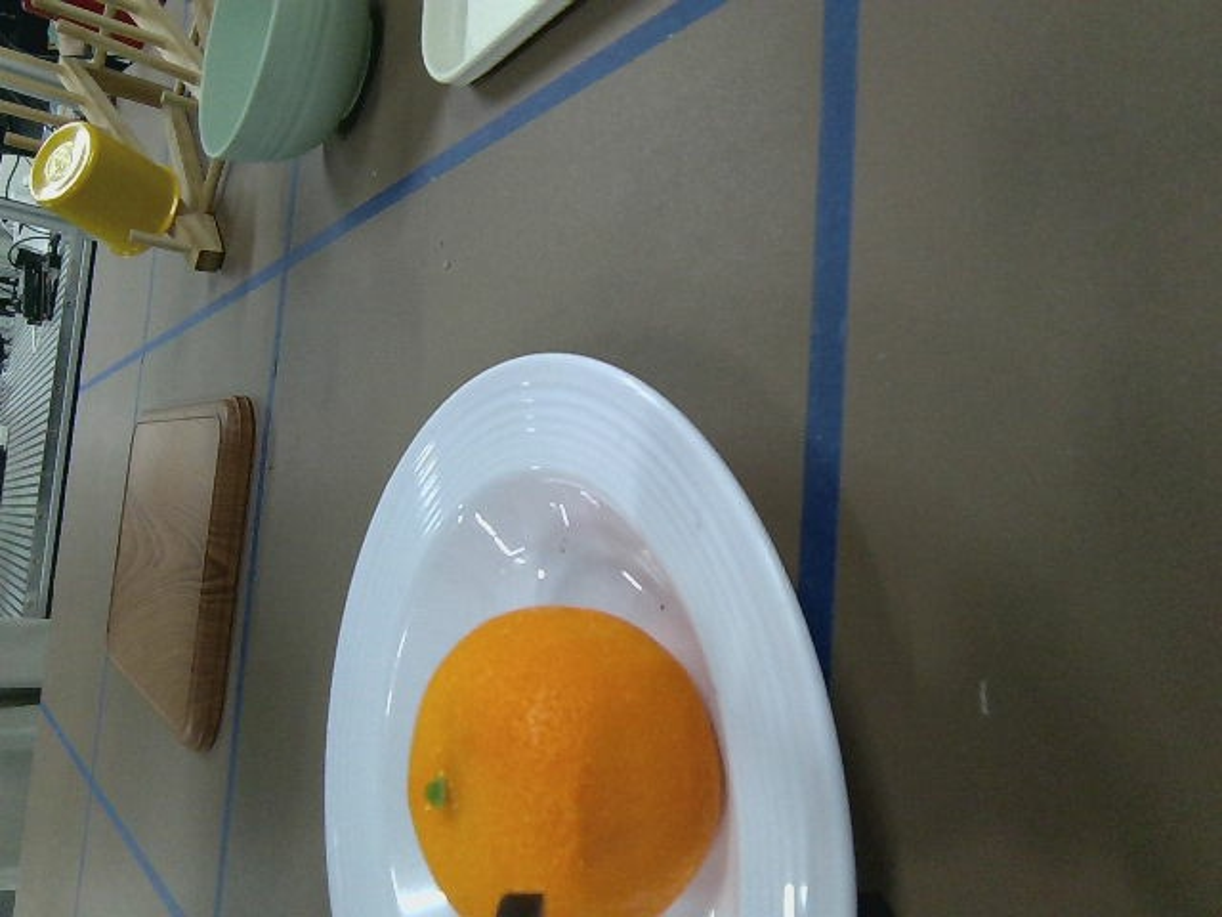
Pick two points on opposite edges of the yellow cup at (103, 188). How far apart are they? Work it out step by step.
Real size: about 6.7 cm
Edges: (80, 228), (129, 146)
Size in pixels = sqrt((129 - 80)^2 + (228 - 146)^2) = 96 px
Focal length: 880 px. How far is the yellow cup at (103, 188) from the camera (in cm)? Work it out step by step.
Depth = focal length * real size / size in pixels = 880 * 6.7 / 96 = 61.4 cm
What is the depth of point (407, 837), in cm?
26.7
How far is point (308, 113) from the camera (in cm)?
42.4
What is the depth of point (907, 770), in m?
0.17
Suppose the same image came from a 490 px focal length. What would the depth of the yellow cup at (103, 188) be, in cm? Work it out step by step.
Depth = focal length * real size / size in pixels = 490 * 6.7 / 96 = 34.2 cm
